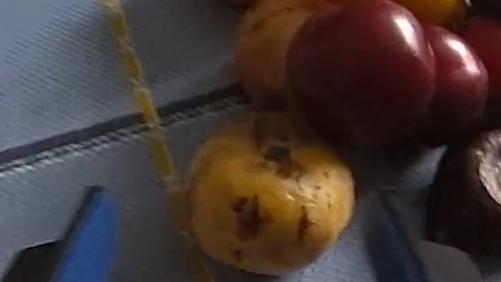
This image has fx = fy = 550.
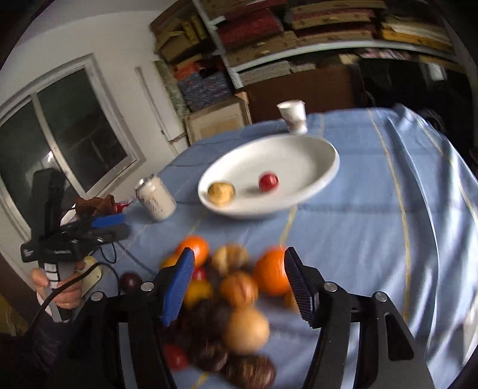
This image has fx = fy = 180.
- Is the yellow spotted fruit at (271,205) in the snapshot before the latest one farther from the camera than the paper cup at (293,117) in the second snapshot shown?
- No.
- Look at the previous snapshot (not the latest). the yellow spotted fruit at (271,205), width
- About 1.7 inches.
